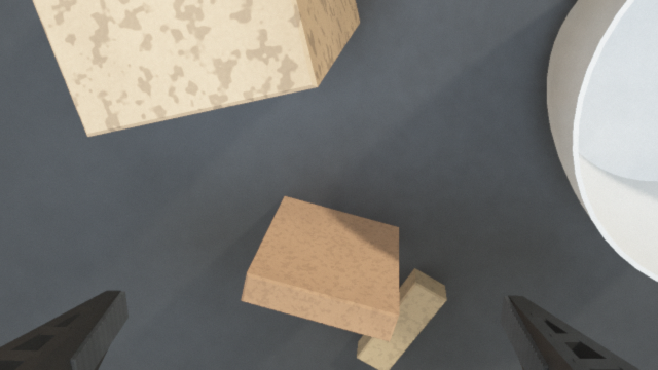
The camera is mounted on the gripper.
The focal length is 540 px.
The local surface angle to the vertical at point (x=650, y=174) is 90 degrees.
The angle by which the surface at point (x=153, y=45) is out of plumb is 90 degrees.
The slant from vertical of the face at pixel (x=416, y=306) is 90 degrees.
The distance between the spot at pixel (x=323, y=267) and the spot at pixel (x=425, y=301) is 6.9cm.
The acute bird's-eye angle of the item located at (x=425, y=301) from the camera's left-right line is 60 degrees.
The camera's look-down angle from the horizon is 67 degrees.
